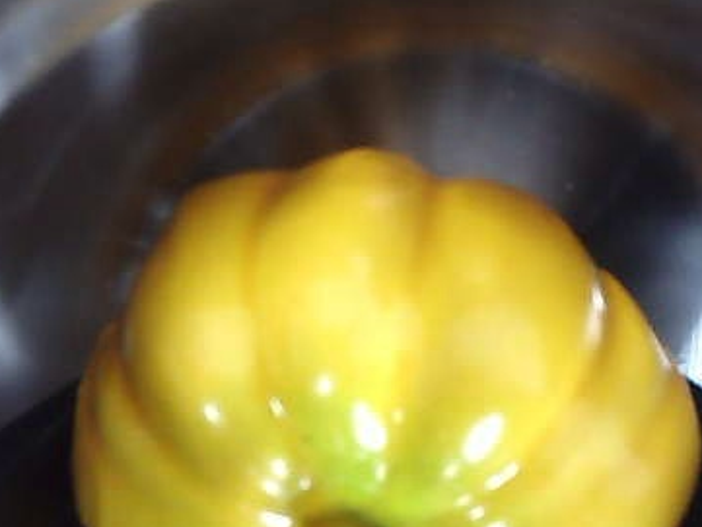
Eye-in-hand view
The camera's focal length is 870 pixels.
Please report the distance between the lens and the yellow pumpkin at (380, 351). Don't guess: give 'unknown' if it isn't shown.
The yellow pumpkin at (380, 351) sits about 8 centimetres away.
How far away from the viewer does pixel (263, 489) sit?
8 centimetres or so.
